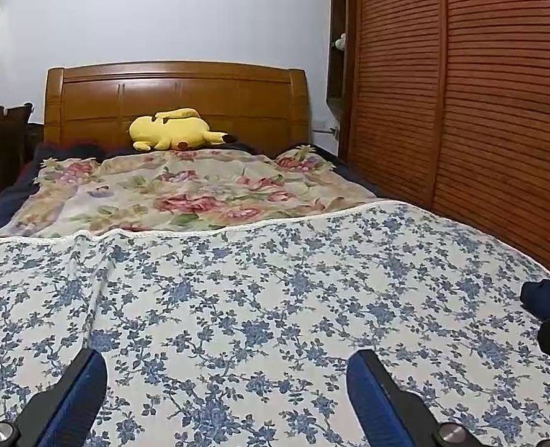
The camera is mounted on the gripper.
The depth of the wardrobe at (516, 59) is 0.810m.
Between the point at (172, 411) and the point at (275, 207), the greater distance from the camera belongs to the point at (275, 207).
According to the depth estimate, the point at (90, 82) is 1.627m from the camera.
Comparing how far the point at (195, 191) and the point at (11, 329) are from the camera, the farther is the point at (195, 191).
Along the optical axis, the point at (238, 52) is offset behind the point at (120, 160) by 0.348m.
